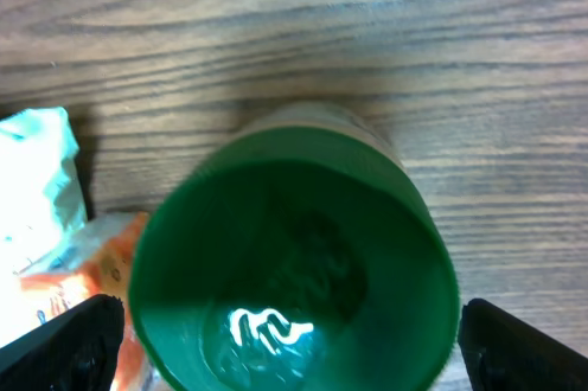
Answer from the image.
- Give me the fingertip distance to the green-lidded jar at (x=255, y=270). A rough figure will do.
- About 3 cm.
